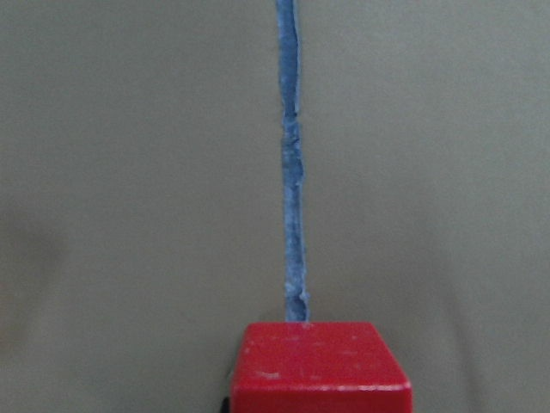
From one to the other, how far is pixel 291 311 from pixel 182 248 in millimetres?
52

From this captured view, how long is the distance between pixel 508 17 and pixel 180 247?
6.61 inches

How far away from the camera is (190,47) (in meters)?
0.167

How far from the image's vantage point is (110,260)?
6.51 inches

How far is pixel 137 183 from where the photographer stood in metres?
0.166

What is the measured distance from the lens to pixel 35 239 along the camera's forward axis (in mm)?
166

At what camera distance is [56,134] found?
16.7 centimetres

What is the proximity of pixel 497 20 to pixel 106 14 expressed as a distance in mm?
164

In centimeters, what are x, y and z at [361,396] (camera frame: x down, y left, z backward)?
(5.0, -2.2, -10.4)

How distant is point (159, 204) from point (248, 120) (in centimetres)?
5.1

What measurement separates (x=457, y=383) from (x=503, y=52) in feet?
0.454

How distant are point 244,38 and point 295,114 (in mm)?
38

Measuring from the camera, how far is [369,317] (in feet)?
0.537

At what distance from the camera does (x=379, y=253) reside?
16.5 centimetres

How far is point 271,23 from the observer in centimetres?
16.7

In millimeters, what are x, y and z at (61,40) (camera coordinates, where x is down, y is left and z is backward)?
(-70, 91, -167)

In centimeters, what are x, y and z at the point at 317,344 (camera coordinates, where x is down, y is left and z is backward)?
(4.6, -1.4, -13.1)

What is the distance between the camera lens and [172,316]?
0.164 meters
